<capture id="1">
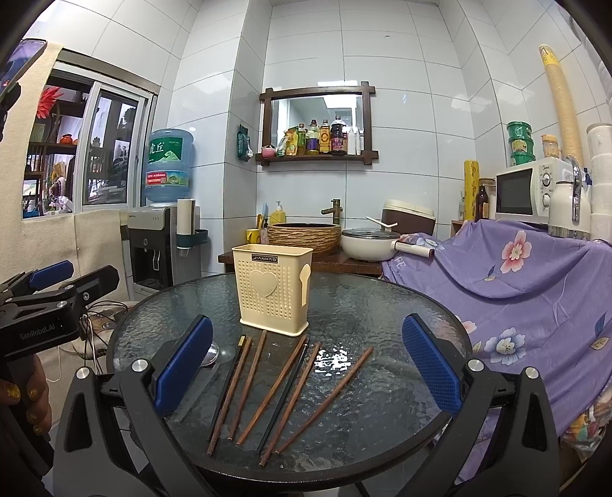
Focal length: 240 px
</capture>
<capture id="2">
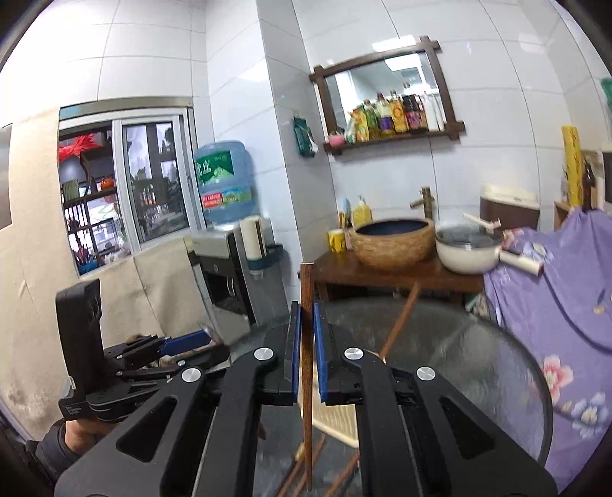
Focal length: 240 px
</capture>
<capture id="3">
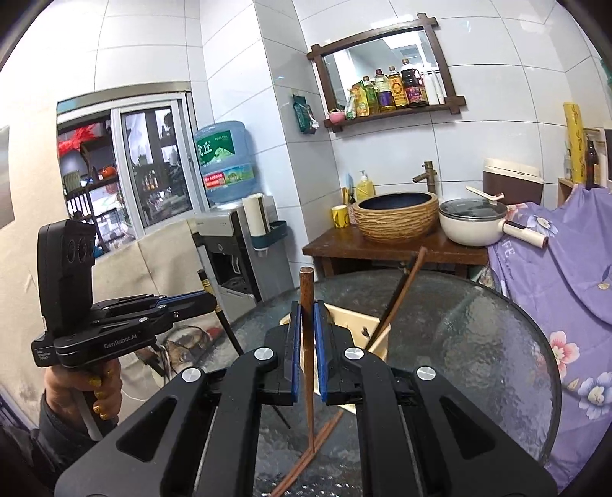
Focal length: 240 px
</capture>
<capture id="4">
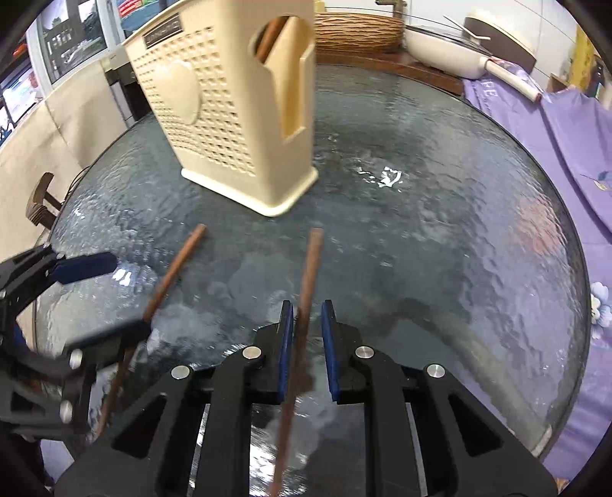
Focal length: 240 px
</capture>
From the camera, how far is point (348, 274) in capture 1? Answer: From the lens, point (348, 274) in capture 1 is about 83.7 cm away.
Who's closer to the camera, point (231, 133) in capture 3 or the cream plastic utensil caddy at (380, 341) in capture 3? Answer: Of point (231, 133) in capture 3 and the cream plastic utensil caddy at (380, 341) in capture 3, the one in front from the camera's view is the cream plastic utensil caddy at (380, 341) in capture 3.
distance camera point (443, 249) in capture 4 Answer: Along the camera's viewing axis, point (443, 249) in capture 4 is 14.9 cm out.
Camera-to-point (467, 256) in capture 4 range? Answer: The range from the camera to point (467, 256) in capture 4 is 14.4 cm.
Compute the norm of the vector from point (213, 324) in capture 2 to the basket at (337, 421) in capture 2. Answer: A string stretched from point (213, 324) in capture 2 to the basket at (337, 421) in capture 2 would measure 116.1 cm.
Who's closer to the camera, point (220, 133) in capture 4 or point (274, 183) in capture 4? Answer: When point (220, 133) in capture 4 and point (274, 183) in capture 4 are compared by distance to the camera, the closer is point (220, 133) in capture 4.
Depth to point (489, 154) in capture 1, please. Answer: The picture puts point (489, 154) in capture 1 at a depth of 97.8 cm.
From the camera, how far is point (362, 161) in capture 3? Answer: The camera sees point (362, 161) in capture 3 at a depth of 121.8 cm.
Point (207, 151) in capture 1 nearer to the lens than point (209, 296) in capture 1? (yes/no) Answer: No
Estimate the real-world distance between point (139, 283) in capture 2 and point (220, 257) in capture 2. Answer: The 3D distance between point (139, 283) in capture 2 and point (220, 257) in capture 2 comes to 43.5 cm.
